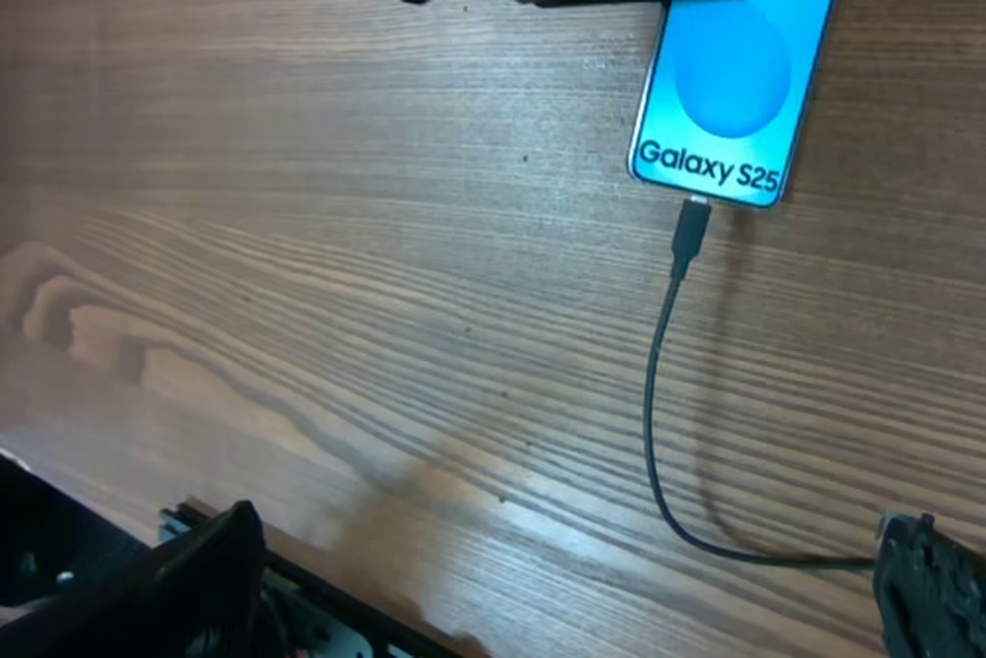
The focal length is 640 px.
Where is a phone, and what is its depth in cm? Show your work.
Pixel: (741, 44)
Edge pixels: (659, 48), (807, 86)
Size in the image = sqrt((807 - 659)^2 + (86 - 48)^2) = 153 px
Physical size: about 6.4 cm
Depth = focal length * physical size / size in the image = 640 * 6.4 / 153 = 26.8 cm
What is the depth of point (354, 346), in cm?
41.2
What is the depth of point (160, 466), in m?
0.53
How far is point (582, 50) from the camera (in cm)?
32.2
